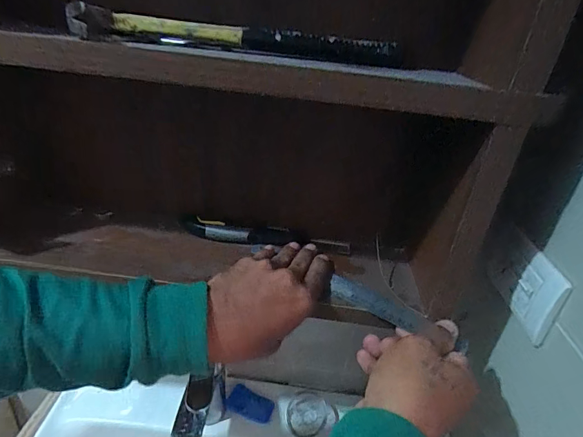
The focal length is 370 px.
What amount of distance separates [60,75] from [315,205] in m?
0.282

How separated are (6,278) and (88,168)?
15.9 cm

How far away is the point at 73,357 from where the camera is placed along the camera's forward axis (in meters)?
0.266

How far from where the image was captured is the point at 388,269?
0.420m

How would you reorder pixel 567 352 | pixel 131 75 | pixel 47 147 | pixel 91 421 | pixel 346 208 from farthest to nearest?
1. pixel 91 421
2. pixel 346 208
3. pixel 47 147
4. pixel 567 352
5. pixel 131 75

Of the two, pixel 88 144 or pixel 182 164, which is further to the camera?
pixel 182 164

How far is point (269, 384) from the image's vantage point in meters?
0.628

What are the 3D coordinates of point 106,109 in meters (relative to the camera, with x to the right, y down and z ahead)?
(-0.158, -0.093, 0.317)

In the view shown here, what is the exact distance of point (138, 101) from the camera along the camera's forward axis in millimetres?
307

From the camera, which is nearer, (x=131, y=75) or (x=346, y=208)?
(x=131, y=75)

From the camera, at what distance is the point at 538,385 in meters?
0.336

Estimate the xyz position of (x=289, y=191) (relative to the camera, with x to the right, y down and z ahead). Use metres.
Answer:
(-0.002, -0.031, 0.437)

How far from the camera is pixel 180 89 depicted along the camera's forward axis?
0.287 meters

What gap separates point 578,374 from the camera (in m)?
0.293

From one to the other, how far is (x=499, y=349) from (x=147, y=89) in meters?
0.424

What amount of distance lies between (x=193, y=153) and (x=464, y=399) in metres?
0.322

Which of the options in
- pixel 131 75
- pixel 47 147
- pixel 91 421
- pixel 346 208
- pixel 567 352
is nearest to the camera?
pixel 131 75

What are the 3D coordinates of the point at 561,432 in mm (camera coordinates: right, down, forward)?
(221, 175, 305)

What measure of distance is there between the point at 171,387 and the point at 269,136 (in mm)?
468

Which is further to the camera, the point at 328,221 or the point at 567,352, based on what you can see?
the point at 328,221

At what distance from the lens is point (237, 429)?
569 millimetres

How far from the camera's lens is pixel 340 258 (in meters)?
0.433

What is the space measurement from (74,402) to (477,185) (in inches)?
25.74
